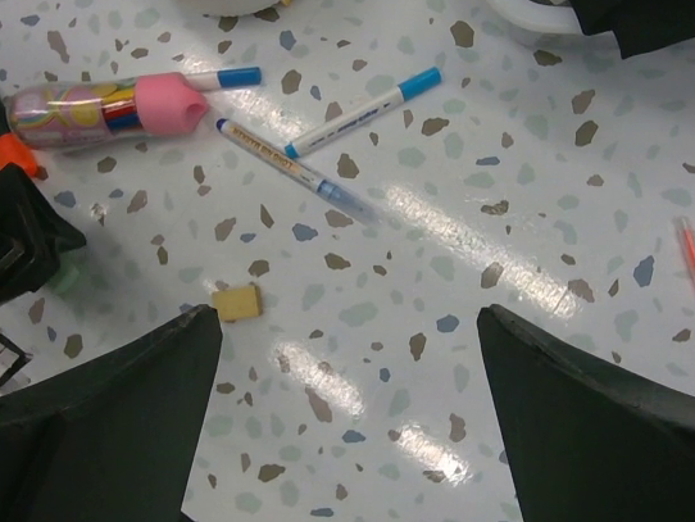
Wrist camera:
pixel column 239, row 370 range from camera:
0.370 metres
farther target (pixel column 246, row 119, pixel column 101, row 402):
pixel column 246, row 119
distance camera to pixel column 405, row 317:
0.358 metres
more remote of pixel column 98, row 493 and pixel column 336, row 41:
pixel column 336, row 41
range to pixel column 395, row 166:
0.363 metres
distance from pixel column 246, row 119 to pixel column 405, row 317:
0.188 metres
